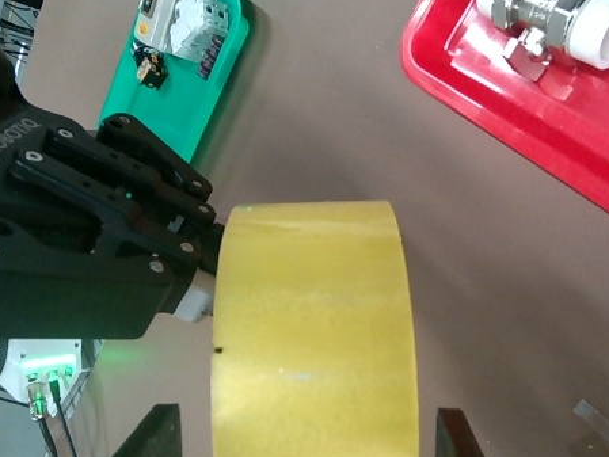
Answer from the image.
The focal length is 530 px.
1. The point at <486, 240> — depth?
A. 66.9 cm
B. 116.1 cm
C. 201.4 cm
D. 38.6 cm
D. 38.6 cm
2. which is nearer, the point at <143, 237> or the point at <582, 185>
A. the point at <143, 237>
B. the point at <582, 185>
A. the point at <143, 237>
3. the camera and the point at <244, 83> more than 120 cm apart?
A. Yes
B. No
B. No
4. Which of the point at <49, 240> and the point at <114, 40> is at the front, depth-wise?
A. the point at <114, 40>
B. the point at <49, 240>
B. the point at <49, 240>
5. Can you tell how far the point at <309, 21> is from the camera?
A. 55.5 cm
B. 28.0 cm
A. 55.5 cm
